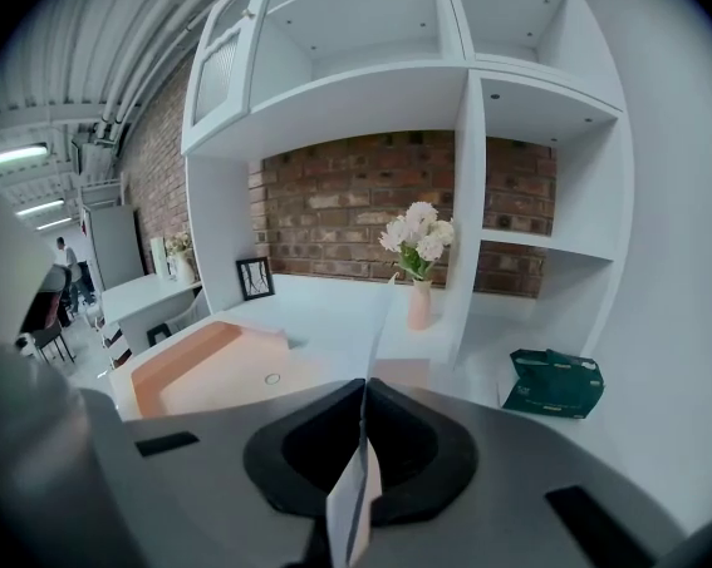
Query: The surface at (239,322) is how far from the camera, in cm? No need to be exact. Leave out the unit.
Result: 41
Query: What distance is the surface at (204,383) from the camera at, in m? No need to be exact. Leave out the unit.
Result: 0.30
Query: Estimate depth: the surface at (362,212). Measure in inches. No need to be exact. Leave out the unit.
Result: 23
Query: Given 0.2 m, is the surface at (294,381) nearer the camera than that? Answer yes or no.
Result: No
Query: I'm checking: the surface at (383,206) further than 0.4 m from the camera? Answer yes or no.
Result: Yes
